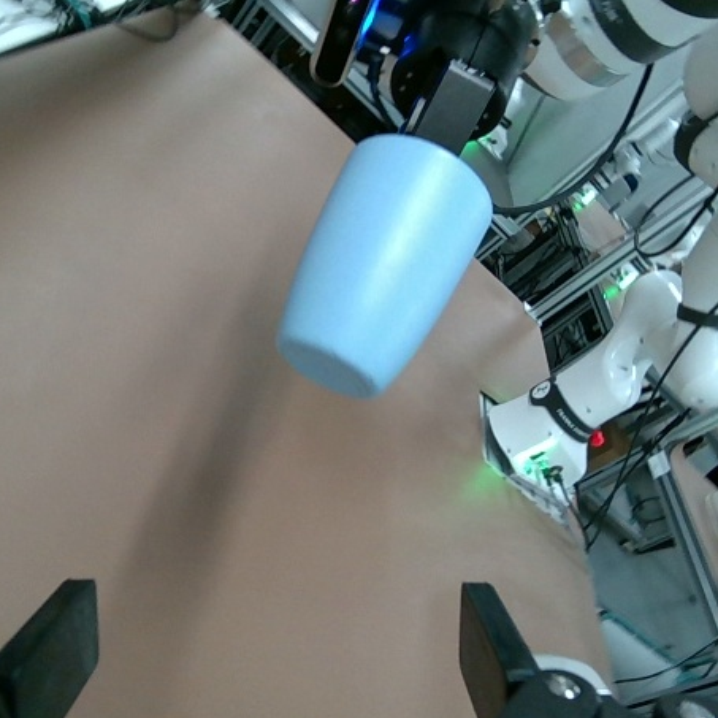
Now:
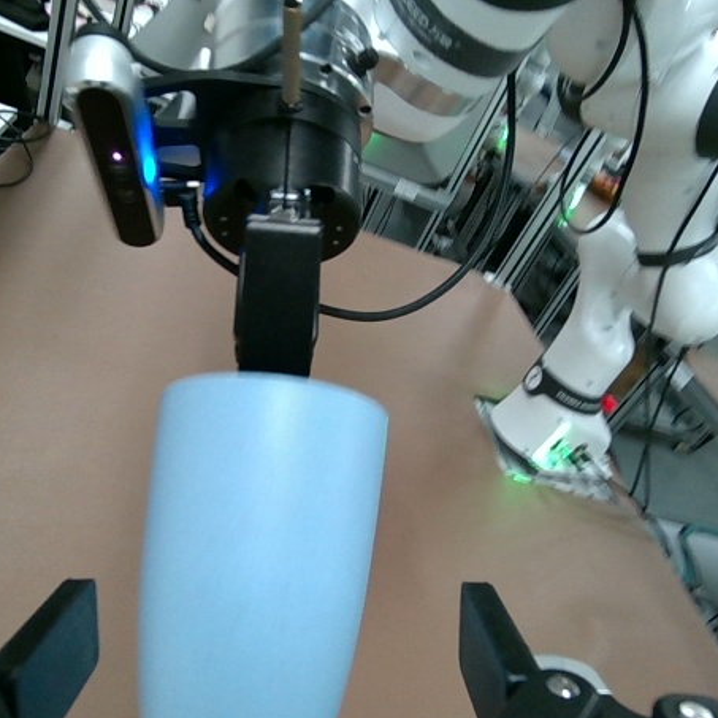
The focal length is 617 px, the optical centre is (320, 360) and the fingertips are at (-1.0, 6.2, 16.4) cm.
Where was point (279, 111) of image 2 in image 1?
[481, 13]
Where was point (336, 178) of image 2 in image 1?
[503, 77]
